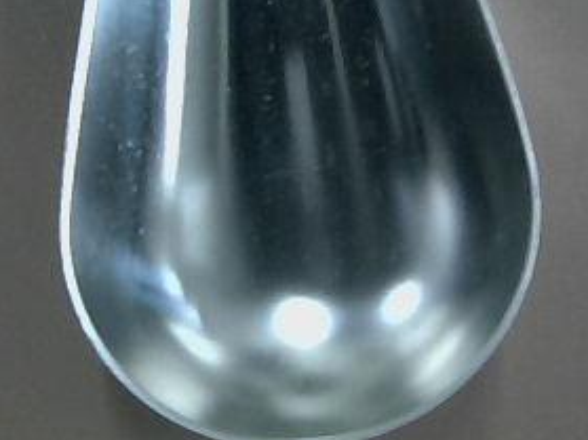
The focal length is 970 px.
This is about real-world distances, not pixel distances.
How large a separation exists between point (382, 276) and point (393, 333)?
13 mm

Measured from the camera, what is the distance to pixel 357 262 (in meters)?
0.219

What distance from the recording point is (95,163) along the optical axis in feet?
0.734

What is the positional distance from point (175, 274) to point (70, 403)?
53 mm

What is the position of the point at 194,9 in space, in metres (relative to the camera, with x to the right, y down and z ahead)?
(-0.023, -0.049, 0.230)

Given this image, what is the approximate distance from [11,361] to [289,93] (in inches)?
3.86

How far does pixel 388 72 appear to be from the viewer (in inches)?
8.77

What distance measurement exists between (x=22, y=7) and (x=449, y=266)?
0.411 feet

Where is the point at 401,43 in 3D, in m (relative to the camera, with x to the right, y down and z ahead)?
(0.025, -0.041, 0.223)

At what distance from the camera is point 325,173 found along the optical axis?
222mm

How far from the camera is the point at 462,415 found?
0.780 ft

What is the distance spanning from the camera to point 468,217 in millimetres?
216

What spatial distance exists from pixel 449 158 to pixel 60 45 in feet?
0.337

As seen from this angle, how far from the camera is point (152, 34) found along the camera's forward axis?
23.0 cm

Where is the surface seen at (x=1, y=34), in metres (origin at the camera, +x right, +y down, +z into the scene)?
(-0.073, -0.046, 0.252)

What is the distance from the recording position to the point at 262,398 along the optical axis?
210 millimetres

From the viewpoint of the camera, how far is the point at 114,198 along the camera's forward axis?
0.731 ft

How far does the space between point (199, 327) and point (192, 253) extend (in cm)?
1.7
